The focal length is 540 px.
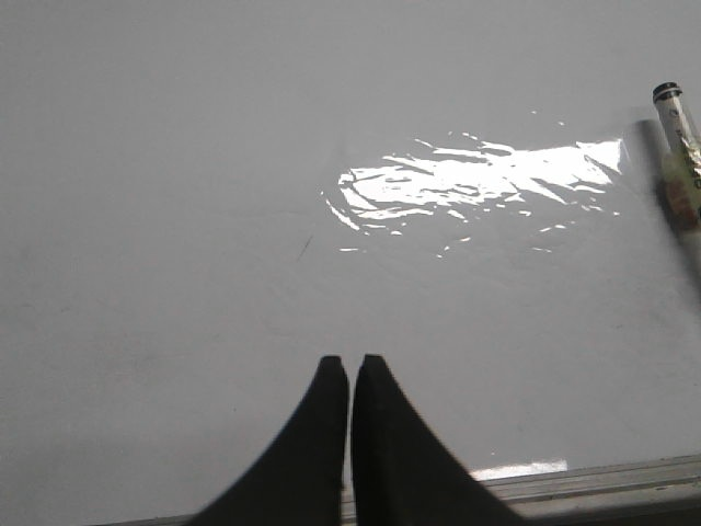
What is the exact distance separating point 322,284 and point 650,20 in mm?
283

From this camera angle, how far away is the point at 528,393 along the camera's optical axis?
0.27 meters

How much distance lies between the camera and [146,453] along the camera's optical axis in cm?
25.4

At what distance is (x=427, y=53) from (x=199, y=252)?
19.1 centimetres

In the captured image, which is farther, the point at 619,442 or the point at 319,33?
the point at 319,33

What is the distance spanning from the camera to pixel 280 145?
1.049ft

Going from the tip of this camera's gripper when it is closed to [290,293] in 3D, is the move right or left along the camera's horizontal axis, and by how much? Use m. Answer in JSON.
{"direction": "left", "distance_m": 0.032}

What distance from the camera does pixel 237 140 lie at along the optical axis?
0.32 m

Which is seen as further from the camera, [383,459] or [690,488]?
[690,488]

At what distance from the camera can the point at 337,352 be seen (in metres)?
0.27

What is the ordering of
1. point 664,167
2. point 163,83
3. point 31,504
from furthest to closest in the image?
point 163,83 > point 664,167 > point 31,504

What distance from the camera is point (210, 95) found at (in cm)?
33.2

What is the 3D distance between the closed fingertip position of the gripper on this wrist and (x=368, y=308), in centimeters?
16.7

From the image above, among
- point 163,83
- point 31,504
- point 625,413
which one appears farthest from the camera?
point 163,83

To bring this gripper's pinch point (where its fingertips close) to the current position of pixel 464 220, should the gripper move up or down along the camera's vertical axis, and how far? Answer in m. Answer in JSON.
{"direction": "up", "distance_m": 0.044}

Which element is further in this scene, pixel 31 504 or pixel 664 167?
pixel 664 167

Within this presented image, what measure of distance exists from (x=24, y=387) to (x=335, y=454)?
0.809ft

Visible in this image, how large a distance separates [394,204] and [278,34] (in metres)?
0.14

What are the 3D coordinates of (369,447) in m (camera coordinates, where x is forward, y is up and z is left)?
(0.085, -0.032, -0.003)

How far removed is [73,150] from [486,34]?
0.869ft

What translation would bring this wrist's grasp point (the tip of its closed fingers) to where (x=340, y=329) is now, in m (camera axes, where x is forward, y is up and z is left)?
(0.162, -0.013, 0.005)

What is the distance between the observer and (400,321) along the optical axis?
28.1 centimetres

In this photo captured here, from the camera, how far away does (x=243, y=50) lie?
34.6 cm

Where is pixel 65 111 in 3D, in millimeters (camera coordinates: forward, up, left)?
(324, 77, 170)

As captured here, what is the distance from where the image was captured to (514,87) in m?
0.34

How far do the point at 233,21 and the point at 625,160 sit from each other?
259mm

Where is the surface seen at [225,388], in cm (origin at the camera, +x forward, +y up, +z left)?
(26.6, -7.2, 6.2)
